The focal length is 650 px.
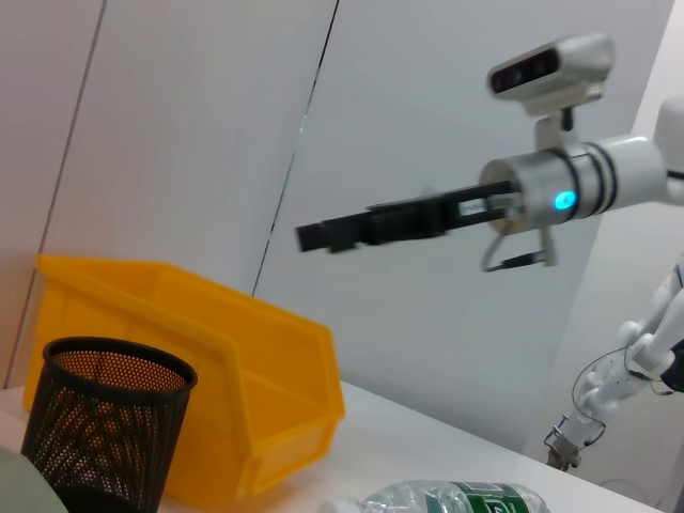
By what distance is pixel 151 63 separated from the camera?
563 mm

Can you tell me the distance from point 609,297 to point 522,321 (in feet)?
5.506

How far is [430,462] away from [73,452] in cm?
40.7

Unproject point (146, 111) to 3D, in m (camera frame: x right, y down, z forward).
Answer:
(-0.165, -0.130, 0.577)

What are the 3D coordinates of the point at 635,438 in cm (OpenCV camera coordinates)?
(100.1, 59.8, 219.1)

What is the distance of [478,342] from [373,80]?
36.2 cm

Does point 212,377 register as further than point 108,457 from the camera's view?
Yes

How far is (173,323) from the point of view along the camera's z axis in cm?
42.1

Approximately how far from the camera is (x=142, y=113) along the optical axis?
22.58 inches

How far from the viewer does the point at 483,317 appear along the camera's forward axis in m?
0.819

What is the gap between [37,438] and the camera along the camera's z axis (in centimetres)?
33.4

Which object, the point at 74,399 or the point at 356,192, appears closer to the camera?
the point at 74,399

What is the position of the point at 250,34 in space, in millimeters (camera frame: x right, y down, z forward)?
(-89, -238, 691)

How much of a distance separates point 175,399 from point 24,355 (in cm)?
25.6

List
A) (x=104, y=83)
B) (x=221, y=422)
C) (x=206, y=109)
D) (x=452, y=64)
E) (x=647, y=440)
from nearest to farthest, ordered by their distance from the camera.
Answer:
(x=221, y=422) < (x=104, y=83) < (x=206, y=109) < (x=452, y=64) < (x=647, y=440)

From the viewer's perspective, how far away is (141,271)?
57.3cm

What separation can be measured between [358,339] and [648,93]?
6.224 ft

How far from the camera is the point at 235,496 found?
0.409m

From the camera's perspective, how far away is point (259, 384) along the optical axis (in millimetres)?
539

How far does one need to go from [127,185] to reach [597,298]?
6.819 feet

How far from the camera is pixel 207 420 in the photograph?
16.33 inches

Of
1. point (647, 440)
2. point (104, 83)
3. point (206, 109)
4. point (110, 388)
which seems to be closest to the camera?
point (110, 388)

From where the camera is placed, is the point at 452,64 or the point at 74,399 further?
the point at 452,64
